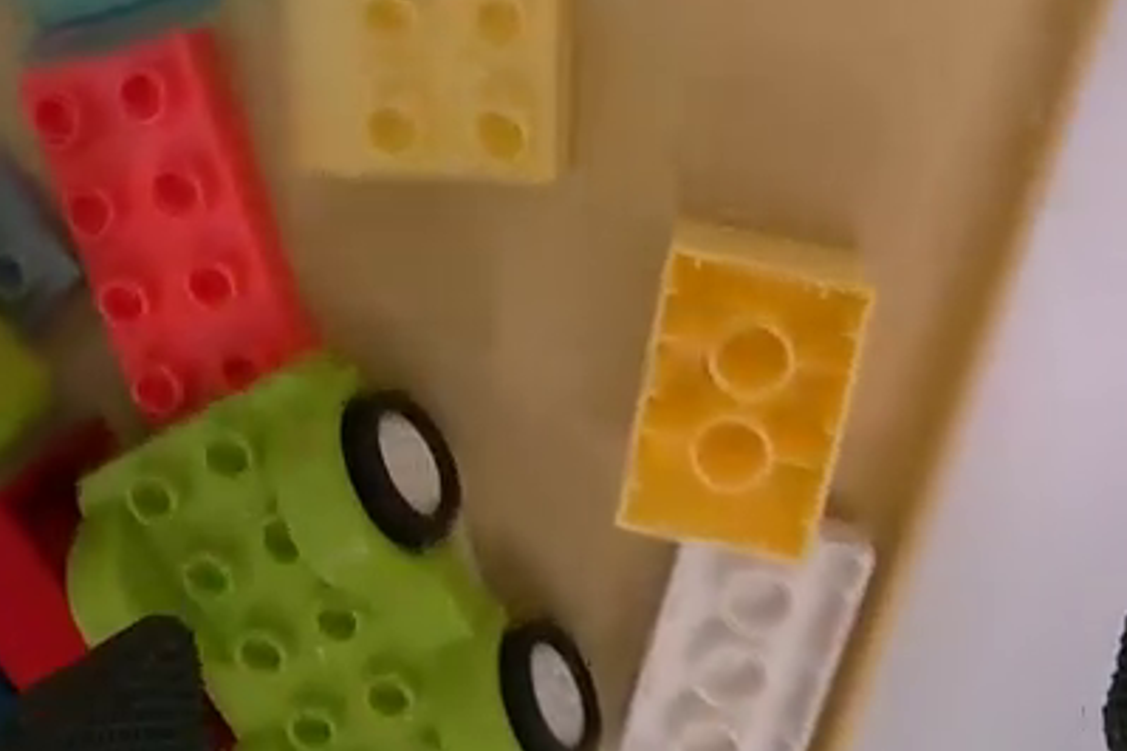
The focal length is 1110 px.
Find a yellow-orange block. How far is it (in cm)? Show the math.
Location: (747, 385)
Edge pixels: (712, 544), (778, 240)
Span in the image = √((778 − 712)² + (544 − 240)²) = 311 px
True span ≈ 5.0 cm
Distance from the camera = focal length × true span / span in the image = 1110 × 5.0 / 311 = 17.8 cm
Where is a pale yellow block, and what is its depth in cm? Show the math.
Location: (425, 74)
Edge pixels: (292, 71), (569, 71)
Span in the image = 569 − 292 = 277 px
True span ≈ 4.3 cm
Distance from the camera = focal length × true span / span in the image = 1110 × 4.3 / 277 = 17.2 cm
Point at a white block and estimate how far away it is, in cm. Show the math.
Location: (744, 687)
Edge pixels: (651, 643), (826, 698)
Span in the image = √((826 − 651)² + (698 − 643)²) = 183 px
True span ≈ 3.3 cm
Distance from the camera = focal length × true span / span in the image = 1110 × 3.3 / 183 = 20.0 cm
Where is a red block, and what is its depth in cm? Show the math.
Location: (168, 218)
Edge pixels: (81, 252), (262, 190)
Span in the image = √((262 − 81)² + (252 − 190)²) = 191 px
True span ≈ 3.2 cm
Distance from the camera = focal length × true span / span in the image = 1110 × 3.2 / 191 = 18.6 cm
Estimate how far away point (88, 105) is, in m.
0.178
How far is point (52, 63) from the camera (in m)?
0.179
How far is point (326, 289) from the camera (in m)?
0.196
